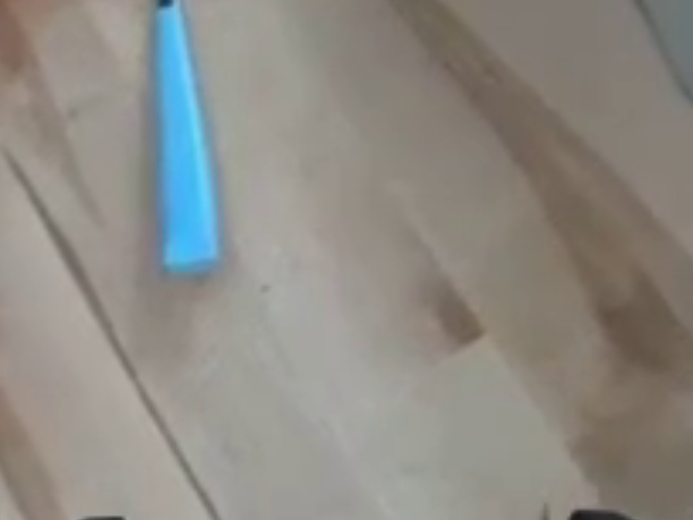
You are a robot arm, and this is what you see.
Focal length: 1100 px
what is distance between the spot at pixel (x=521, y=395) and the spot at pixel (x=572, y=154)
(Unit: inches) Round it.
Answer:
~3 in
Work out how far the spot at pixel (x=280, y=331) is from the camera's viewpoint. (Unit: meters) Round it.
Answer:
I'd estimate 0.30 m.
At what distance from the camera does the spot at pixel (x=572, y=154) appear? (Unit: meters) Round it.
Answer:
Its depth is about 0.31 m.
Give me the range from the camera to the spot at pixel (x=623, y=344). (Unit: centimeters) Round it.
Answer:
29 cm from the camera.
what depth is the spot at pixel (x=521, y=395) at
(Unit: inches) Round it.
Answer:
It's 11 in away.
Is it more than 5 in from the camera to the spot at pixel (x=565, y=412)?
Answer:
Yes.
